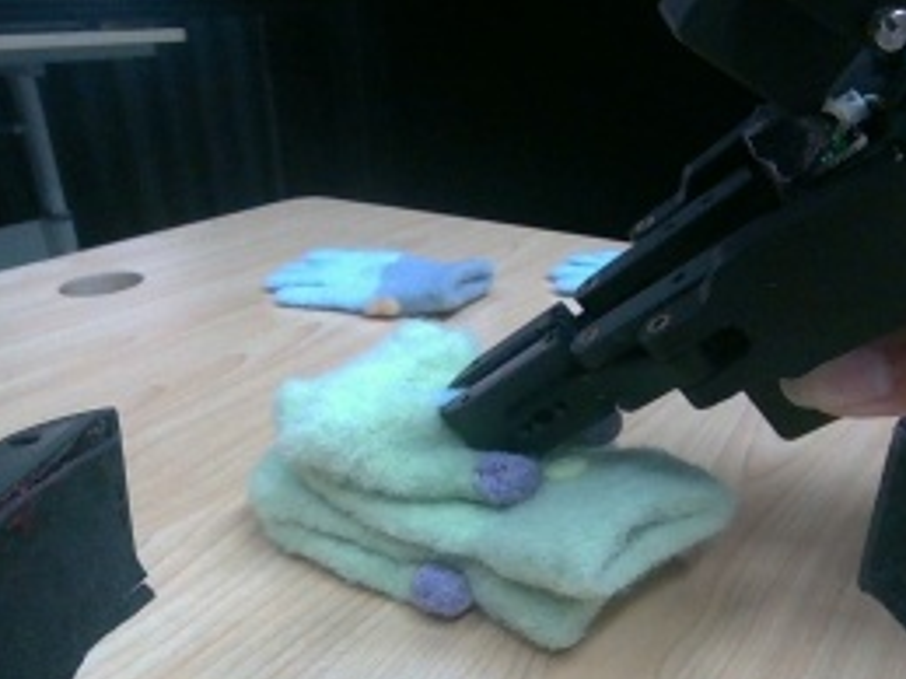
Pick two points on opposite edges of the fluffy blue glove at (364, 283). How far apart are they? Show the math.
Actual size: about 12.7 cm
Edges: (267, 283), (487, 283)
Size in pixels = 487 - 267 = 220 px
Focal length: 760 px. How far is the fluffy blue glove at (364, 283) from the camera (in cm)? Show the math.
Depth = focal length * actual size / size in pixels = 760 * 12.7 / 220 = 43.9 cm
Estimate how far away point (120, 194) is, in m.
1.911
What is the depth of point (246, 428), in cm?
28.8
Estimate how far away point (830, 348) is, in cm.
14.3
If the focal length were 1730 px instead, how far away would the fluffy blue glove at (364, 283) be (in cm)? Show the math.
Depth = focal length * actual size / size in pixels = 1730 * 12.7 / 220 = 99.9 cm
